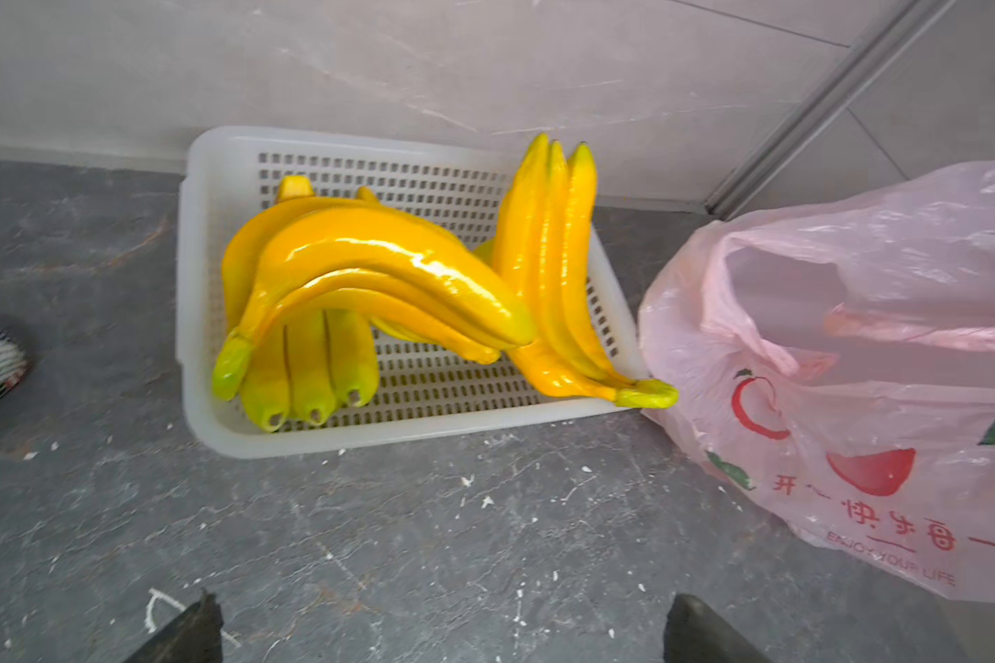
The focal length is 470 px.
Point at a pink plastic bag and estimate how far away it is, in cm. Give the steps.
Location: (905, 401)
Opposite edges: (875, 191), (875, 566)
Span in pixels = 566 − 191 = 375 px
Real span ≈ 24.1 cm
Distance from the camera = focal length × real span ÷ span in pixels = 470 × 24.1 ÷ 375 = 30.2 cm
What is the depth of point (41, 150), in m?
0.442
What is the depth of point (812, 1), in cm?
52.0
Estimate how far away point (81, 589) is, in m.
0.304
